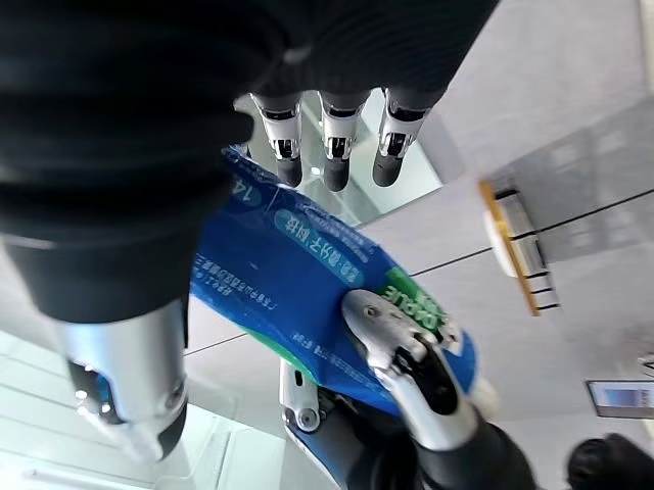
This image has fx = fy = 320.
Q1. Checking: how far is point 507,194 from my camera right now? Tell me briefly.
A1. 23.8 inches from the camera.

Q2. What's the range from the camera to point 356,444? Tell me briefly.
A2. Roughly 8.6 inches.

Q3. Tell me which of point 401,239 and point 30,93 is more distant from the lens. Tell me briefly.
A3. The farther one is point 401,239.

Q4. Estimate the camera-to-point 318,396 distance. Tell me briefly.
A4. 8.9 inches, roughly.

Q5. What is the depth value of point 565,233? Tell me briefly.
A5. Its depth is about 25.5 inches.

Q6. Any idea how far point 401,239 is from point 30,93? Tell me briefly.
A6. It comes to 29.9 inches.

